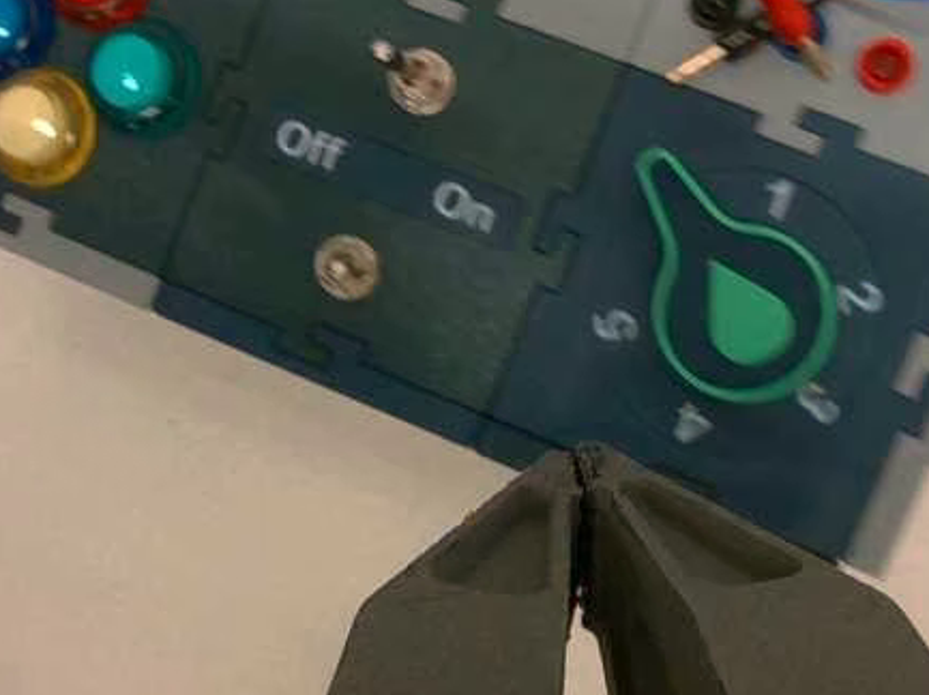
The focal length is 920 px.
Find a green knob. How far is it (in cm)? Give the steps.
Pixel: (741, 305)
Opposite edges: (655, 281), (822, 264)
Span in pixels = sqrt((822 - 655)**2 + (281 - 264)**2) = 168 px
True span ~ 3.9 cm
Distance from the camera = focal length * true span / span in pixels = 920 * 3.9 / 168 = 21.4 cm
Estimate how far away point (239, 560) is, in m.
0.347
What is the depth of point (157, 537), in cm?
35.2
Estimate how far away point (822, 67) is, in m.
0.228
